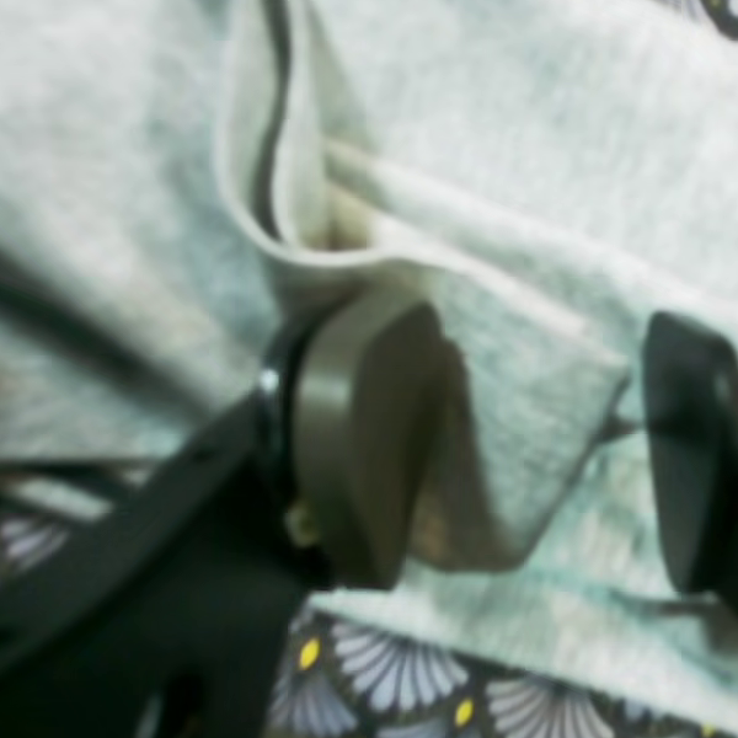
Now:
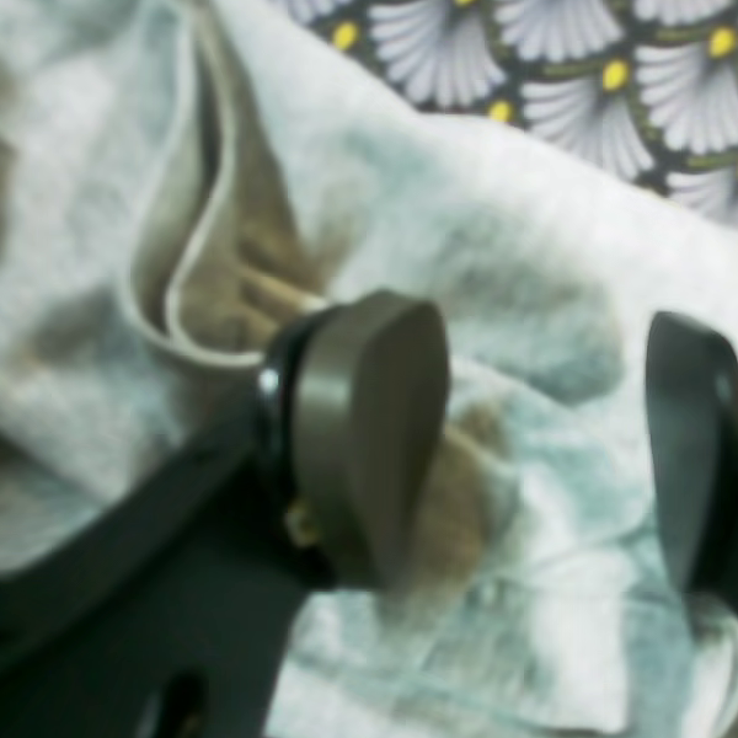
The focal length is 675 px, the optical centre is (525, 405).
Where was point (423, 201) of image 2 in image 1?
[508, 44]
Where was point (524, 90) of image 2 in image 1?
out of view
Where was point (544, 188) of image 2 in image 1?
[630, 25]
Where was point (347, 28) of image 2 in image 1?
out of view
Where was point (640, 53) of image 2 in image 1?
out of view
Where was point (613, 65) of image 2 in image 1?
out of view
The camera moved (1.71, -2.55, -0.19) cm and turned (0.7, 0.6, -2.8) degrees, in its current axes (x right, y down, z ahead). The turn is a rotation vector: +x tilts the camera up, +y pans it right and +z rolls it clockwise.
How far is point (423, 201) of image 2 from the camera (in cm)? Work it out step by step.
Same point in image 1: (508, 44)
Lens distortion: small
Corrected for the turn = (508, 44) rotated by (-0.7, -0.6, 2.8) degrees = (518, 54)
Disparity in y = 54 − 201 = -147 px
Pixels from centre = 54 − 405 = -351 px
Depth = (focal length × move down − pixels from centre × move ahead) / disparity = (675 × (-2.55) − (-351) × (-0.19)) / (-147) = (-1721.25 − 66.69) / (-147) = -1787.94 / (-147) = 12.2 cm
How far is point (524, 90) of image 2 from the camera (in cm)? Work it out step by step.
Same point in image 1: out of view, so can't triangulate
Estimated depth ≈ 14.8 cm
